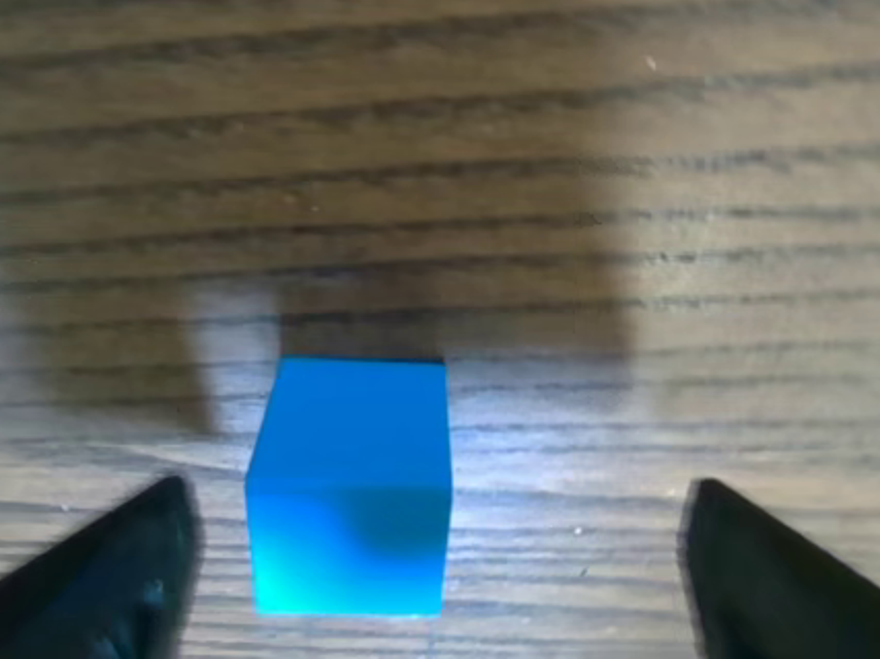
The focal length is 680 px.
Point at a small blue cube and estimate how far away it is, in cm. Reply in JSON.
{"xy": [347, 482], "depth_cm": 8.5}
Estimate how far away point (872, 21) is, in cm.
8.8
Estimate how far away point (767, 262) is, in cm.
10.4
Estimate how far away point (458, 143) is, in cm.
9.3
